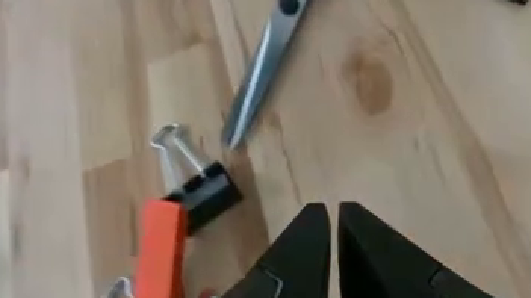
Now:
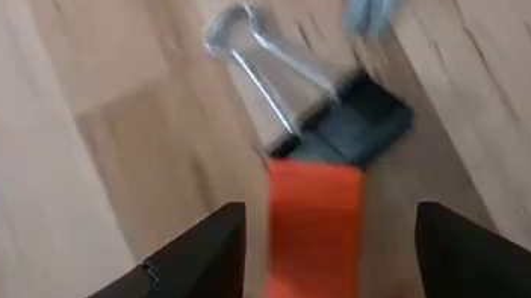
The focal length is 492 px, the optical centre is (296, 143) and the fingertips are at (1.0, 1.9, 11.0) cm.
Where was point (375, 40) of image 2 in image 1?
[235, 150]
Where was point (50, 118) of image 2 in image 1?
[71, 171]
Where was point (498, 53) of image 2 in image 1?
[298, 165]
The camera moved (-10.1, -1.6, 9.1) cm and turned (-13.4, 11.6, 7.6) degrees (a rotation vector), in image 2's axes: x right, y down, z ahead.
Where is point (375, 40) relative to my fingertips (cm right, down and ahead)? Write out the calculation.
In image 1: (235, 150)
Lens distortion: small
With the camera's turn undone = (235, 150) rotated by (13.4, -11.6, -7.6) degrees = (121, 46)
Disparity in x = 121 − 375 = -254 px
Pixels from centre = 121 − 296 = -175 px
Depth = (focal length × move right − pixels from centre × move ahead) ÷ disparity = (492 × (-10.1) − (-175) × 9.1) ÷ (-254) = (-4969.2 − (-1592.5)) ÷ (-254) = -3376.7 ÷ (-254) = 13.3 cm
Right of the camera = (x − centre x) × depth ÷ focal length = (375 − 296) × 13.3 ÷ 492 = 2.1 cm
Down from the camera = (y − centre y) × depth ÷ focal length = (40 − 143) × 13.3 ÷ 492 = -2.8 cm
From the fingertips = (right, down, depth) − fingertips = (2.1, -2.8, 13.3) − (1.0, 1.9, 11.0) = (1.1, -4.7, 2.3) cm
Would the fingertips close on that exact spot? no
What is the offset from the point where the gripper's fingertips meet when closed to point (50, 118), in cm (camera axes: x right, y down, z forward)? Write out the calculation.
In image 1: (71, 171)
Lens distortion: small
With the camera's turn undone = (71, 171) rotated by (13.4, -11.6, -7.6) degrees = (-67, 92)
Disparity in x = -67 − 50 = -117 px
Pixels from centre = -67 − 296 = -363 px
Depth = (focal length × move right − pixels from centre × move ahead) ÷ disparity = (492 × (-10.1) − (-363) × 9.1) ÷ (-117) = (-4969.2 − (-3303.3)) ÷ (-117) = -1665.9 ÷ (-117) = 14.2 cm
Right of the camera = (x − centre x) × depth ÷ focal length = (50 − 296) × 14.2 ÷ 492 = -7.1 cm
Down from the camera = (y − centre y) × depth ÷ focal length = (118 − 143) × 14.2 ÷ 492 = -0.7 cm
From the fingertips = (right, down, depth) − fingertips = (-7.1, -0.7, 14.2) − (1.0, 1.9, 11.0) = (-8.1, -2.6, 3.2) cm
Would the fingertips close on that exact spot? no
